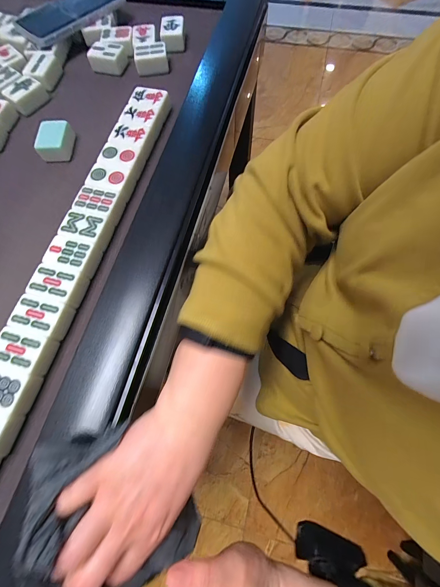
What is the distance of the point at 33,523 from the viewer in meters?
0.174

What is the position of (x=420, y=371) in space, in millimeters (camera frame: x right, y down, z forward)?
(100, 39, 132)

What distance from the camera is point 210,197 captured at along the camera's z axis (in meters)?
0.619

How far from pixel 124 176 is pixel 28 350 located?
21.5 centimetres

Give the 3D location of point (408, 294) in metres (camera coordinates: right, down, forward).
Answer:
(0.110, 0.000, 0.156)

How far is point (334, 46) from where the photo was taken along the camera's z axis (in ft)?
5.968

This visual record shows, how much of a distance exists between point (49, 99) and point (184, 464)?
52.9 cm

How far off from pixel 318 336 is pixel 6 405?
0.270m

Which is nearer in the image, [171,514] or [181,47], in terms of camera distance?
[171,514]

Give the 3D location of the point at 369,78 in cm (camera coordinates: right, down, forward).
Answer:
(10.1, -14.6, 18.0)

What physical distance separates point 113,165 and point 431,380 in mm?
363

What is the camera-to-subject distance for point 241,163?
0.843 m

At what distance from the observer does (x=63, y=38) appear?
16.75 inches

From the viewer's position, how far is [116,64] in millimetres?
414

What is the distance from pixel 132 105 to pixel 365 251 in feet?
1.196

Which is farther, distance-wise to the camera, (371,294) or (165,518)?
(165,518)

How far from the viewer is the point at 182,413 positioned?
0.212 meters

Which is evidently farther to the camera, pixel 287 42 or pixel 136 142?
pixel 287 42

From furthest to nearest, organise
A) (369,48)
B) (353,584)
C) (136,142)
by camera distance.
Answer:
(369,48) → (136,142) → (353,584)

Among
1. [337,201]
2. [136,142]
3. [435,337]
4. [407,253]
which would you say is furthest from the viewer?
[136,142]

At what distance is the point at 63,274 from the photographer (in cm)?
27.4

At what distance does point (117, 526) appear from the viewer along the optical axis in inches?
7.42

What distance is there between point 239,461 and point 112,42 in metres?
1.074
